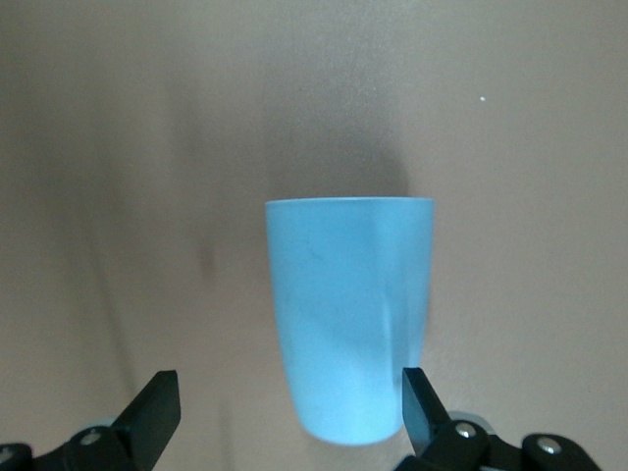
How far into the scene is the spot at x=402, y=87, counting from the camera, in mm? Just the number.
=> 211
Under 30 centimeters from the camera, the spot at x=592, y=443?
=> Yes.
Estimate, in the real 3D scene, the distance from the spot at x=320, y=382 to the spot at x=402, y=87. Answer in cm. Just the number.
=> 16.0
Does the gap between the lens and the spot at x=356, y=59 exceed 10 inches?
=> No.
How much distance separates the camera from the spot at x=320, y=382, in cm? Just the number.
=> 15.9
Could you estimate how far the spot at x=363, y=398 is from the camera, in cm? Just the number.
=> 15.7
